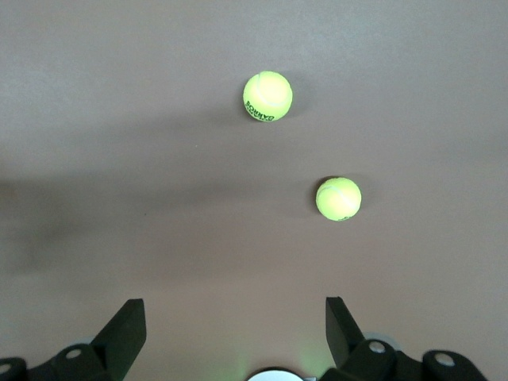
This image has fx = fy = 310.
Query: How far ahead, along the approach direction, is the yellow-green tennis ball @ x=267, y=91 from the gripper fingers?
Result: That'd be 10.1 inches.
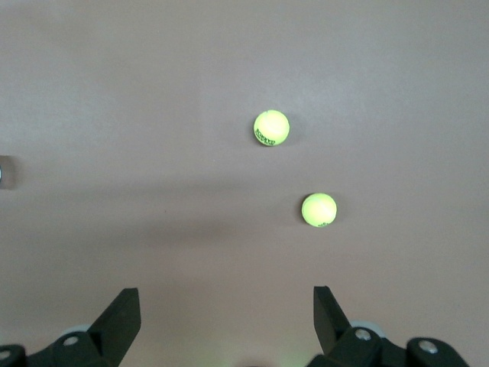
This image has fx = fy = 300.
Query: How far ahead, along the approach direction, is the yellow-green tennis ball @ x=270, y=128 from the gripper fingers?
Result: That'd be 15.8 inches.
